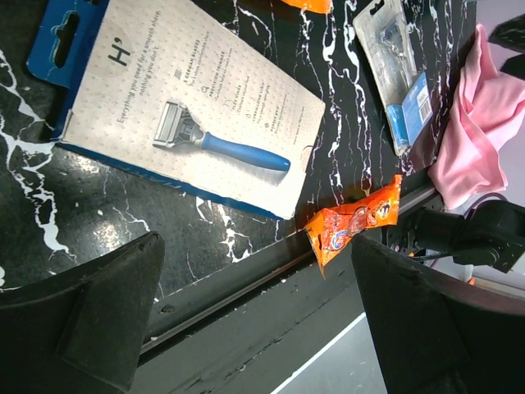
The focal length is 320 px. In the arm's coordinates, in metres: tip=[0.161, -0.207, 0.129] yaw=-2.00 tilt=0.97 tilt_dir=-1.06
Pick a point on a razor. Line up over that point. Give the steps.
Razor: at (177, 129)
Where the gripper would land: (155, 208)
Offset right in the picture ~ 0.001 m
Offset up in the picture ~ 0.056 m
Picture right, in the arm's axes = (cos(yaw), sin(yaw)) = (cos(-2.00), sin(-2.00)) = (-0.416, -0.909)
Picture up, in the arm's axes = (-sin(yaw), cos(yaw)) = (0.909, -0.416)
Move = offset right * picture right + offset up * picture up = 0.001 * (-0.416, -0.909) + 0.056 * (0.909, -0.416) = (0.050, -0.024) m
Target = tip + move = (0.161, -0.207) + (0.050, -0.024) = (0.211, -0.231) m
Distance to move = sqrt(0.050**2 + (-0.024)**2) = 0.055 m
Lined up to begin with (within 0.02 m)? 0.055 >= 0.02, so no
